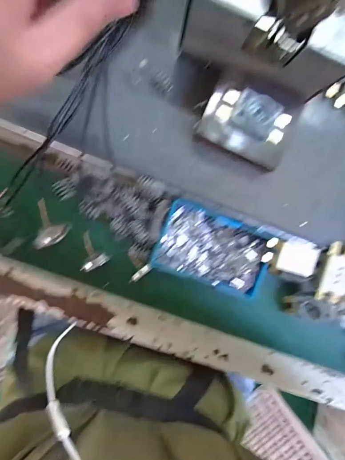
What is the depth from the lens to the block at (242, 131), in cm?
26.4
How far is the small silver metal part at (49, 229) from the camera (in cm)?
28.6
